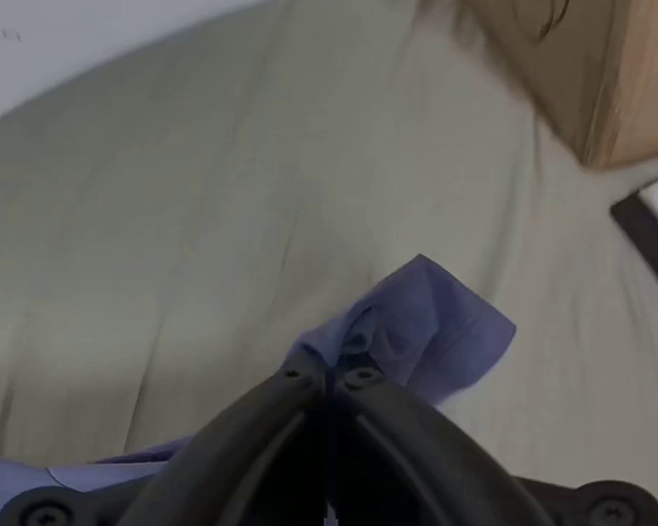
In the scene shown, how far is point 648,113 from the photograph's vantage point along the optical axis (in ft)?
0.834

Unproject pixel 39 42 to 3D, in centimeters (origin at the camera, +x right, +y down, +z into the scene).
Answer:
(-66.3, -46.2, 66.8)

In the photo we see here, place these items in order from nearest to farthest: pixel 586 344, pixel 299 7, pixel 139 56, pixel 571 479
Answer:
pixel 571 479
pixel 586 344
pixel 299 7
pixel 139 56

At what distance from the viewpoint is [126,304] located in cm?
36.6

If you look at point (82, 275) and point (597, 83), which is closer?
point (597, 83)

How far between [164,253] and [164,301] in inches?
2.18

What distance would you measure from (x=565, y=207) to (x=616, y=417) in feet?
0.574

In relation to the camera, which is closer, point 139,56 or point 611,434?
point 611,434

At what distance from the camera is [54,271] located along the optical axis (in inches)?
16.41

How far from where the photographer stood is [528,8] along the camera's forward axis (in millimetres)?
319

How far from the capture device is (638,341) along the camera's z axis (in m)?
0.239

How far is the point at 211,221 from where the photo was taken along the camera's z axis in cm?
39.3

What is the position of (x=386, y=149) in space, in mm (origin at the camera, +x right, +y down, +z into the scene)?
(57, -110, 384)

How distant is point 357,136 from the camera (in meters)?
0.403

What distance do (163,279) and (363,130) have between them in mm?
252

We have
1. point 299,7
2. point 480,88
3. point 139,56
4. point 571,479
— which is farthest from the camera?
point 139,56

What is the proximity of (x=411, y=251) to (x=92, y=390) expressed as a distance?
30.8cm

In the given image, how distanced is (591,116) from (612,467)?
0.891 feet

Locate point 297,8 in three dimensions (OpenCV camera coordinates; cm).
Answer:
(-5.5, -43.5, 60.3)

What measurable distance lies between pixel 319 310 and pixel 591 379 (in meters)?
0.207

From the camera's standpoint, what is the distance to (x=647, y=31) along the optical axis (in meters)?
0.190

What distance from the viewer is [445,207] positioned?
336 millimetres

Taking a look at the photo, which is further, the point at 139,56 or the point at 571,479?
the point at 139,56
